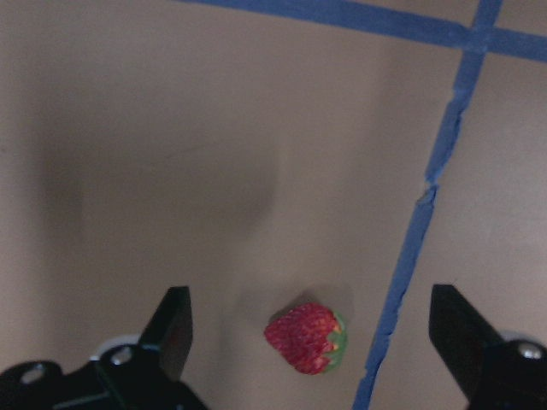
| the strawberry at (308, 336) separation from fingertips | 2.7 cm |
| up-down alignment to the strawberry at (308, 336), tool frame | down: 2.4 cm |
